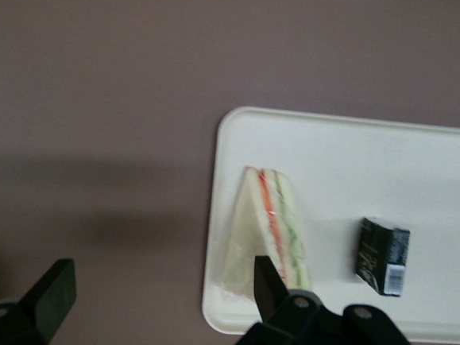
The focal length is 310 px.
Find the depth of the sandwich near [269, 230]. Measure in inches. around 11.7 in
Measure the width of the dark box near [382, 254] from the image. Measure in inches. around 2.1 in
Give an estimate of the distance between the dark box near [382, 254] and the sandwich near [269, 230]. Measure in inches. around 5.2 in
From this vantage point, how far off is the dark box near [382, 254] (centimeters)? around 32.3 cm
